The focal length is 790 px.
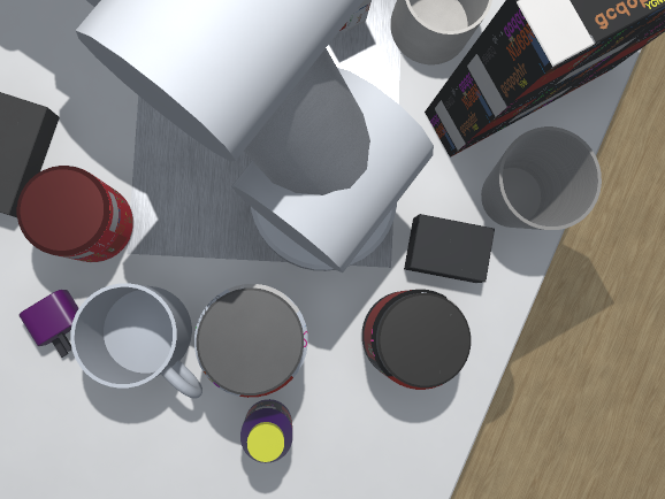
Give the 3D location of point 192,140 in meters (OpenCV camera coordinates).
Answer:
(-0.134, -0.104, 0.763)

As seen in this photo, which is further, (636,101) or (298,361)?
(636,101)

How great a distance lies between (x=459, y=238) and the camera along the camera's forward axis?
73.2cm

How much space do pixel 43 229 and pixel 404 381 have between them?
0.32 metres

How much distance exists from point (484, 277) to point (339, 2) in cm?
38.3

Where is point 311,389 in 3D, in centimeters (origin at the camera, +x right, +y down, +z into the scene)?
(-2.0, 13.3, 75.4)

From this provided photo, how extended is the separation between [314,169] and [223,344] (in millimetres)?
170

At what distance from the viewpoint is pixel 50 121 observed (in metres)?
0.73

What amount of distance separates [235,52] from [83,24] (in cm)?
8.0

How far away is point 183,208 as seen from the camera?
0.76m

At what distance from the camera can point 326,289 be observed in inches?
29.98

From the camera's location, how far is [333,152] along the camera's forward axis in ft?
1.66

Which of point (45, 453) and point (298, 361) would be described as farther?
point (45, 453)

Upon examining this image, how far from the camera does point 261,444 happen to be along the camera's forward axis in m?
0.64

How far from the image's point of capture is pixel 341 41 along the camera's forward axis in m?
0.78

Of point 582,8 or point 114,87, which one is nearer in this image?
point 582,8

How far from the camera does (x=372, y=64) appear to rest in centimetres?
77.9
